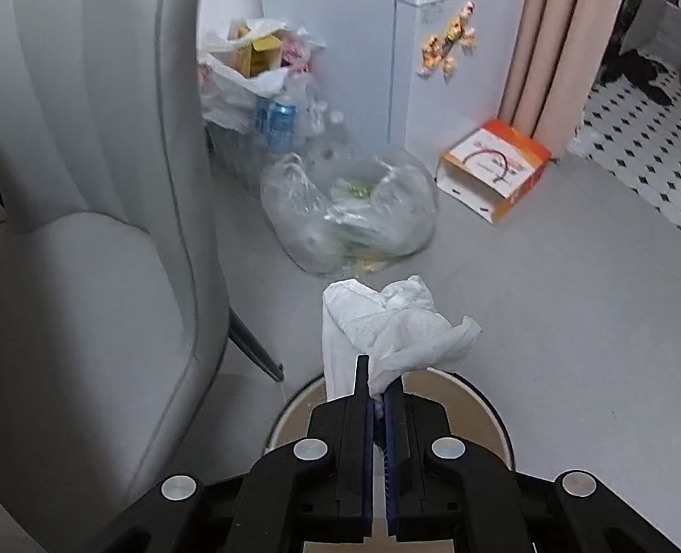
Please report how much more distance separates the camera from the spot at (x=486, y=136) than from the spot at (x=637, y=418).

Estimated 33 centimeters.

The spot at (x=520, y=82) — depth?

Around 102 centimeters.

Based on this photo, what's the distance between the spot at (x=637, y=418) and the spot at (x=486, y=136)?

The distance is about 84 centimeters.

